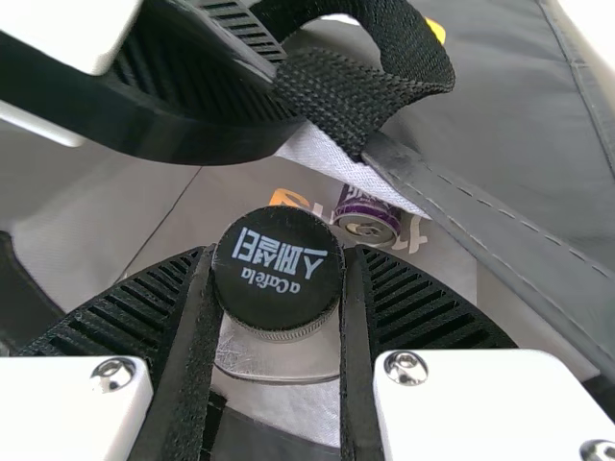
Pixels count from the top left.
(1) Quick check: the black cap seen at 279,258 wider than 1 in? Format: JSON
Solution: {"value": true}
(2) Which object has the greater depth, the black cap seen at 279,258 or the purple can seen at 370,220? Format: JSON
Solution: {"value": "purple can"}
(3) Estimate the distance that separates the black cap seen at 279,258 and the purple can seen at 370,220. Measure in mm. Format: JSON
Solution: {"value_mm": 193}
